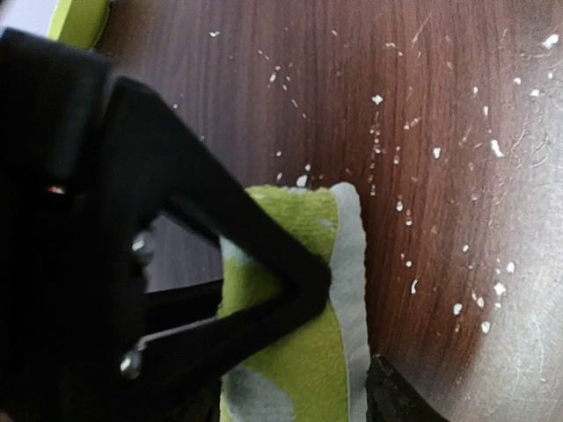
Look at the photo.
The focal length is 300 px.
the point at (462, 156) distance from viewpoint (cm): 9
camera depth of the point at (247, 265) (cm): 8
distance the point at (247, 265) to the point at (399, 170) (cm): 6
